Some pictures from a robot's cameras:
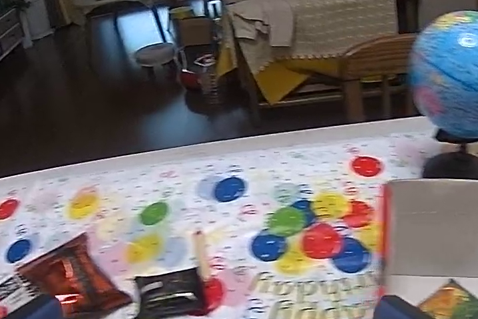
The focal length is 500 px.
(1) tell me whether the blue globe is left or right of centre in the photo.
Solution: right
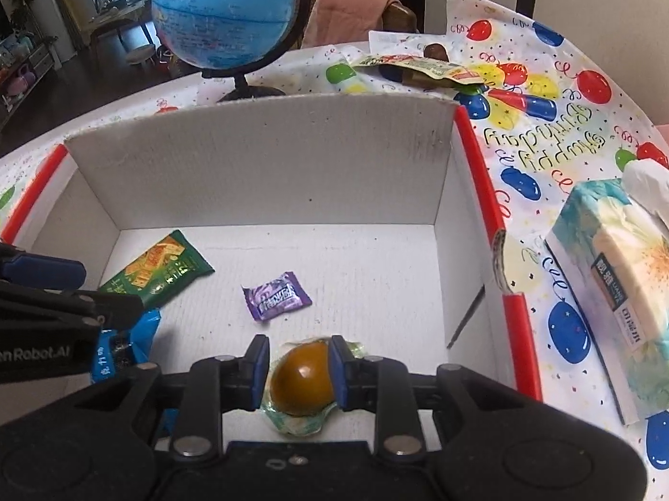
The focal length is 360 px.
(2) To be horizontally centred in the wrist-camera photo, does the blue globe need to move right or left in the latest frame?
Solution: right
